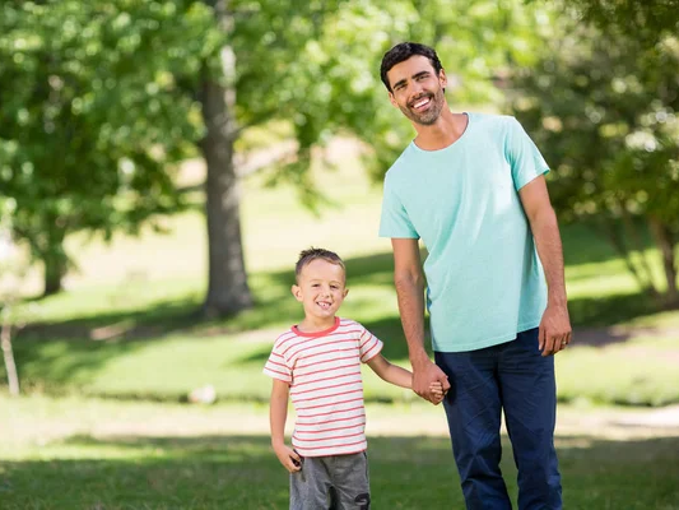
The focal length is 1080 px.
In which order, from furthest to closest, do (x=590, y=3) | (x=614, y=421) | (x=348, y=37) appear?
(x=348, y=37) → (x=614, y=421) → (x=590, y=3)

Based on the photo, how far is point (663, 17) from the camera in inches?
298

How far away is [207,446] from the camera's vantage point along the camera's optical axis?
417 inches

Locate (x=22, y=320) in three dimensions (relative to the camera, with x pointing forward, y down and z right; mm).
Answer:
(20351, 1235, -5971)

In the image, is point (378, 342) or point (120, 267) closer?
point (378, 342)

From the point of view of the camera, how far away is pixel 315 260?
4.55 m

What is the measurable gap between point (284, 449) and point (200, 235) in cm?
3958

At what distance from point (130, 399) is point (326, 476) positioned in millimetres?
14389

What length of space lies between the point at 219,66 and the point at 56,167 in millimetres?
3914

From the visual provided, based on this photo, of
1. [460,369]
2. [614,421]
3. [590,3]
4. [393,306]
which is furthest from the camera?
[393,306]

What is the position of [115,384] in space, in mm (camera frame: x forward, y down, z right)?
(19171, 2292, -3974)

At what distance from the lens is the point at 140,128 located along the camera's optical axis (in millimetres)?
19017

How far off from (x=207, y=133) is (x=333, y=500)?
18.5 meters

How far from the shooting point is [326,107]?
68.1 feet

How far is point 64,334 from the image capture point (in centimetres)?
2530

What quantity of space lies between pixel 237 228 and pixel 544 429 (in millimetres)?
19109

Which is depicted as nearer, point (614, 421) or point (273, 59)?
point (614, 421)

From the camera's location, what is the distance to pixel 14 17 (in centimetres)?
1868

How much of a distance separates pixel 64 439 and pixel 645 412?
8.20m

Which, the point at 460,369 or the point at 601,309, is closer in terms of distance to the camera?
the point at 460,369

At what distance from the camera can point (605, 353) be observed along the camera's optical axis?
17.9m

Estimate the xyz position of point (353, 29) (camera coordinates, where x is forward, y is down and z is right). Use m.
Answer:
(19.55, -4.06, 0.25)

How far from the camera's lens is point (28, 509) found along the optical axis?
6.02 metres
